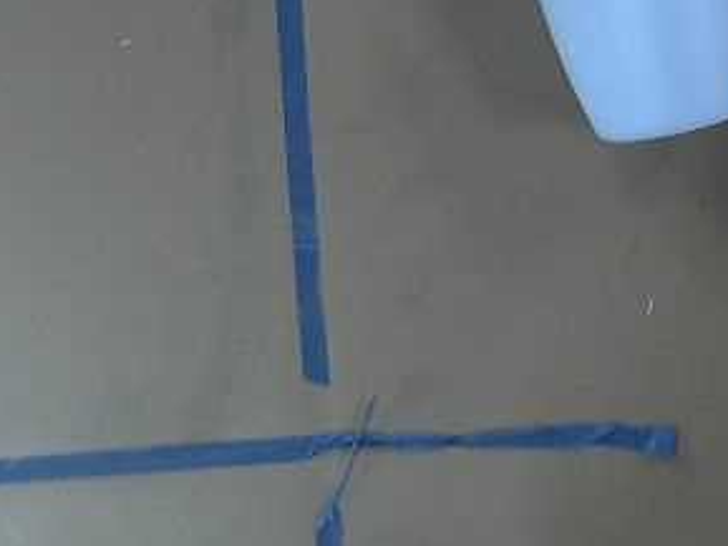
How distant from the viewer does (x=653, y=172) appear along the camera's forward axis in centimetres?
44.7

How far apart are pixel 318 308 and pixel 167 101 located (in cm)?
9.7

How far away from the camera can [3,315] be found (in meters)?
0.44

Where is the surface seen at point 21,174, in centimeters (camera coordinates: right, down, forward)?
(-13.0, -3.7, 43.9)

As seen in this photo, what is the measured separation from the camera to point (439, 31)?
0.44m

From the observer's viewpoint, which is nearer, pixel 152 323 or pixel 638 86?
pixel 638 86

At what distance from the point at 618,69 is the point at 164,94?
6.57 inches

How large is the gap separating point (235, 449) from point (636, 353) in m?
0.16

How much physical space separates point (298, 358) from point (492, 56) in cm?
13.6

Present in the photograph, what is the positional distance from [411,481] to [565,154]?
0.451 feet

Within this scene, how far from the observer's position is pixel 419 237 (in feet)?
1.46

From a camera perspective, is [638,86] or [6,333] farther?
[6,333]

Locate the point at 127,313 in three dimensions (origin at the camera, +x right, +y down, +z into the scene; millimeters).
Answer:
(-90, 15, 443)

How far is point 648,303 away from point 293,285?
0.443ft

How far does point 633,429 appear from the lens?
17.79 inches

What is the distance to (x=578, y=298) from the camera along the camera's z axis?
0.45m

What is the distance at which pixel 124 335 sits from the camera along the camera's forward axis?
0.44 meters

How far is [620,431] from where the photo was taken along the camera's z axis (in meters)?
0.45

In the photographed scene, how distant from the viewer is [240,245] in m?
0.44

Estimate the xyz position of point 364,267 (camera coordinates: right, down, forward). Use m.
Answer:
(0.000, -0.002, 0.445)
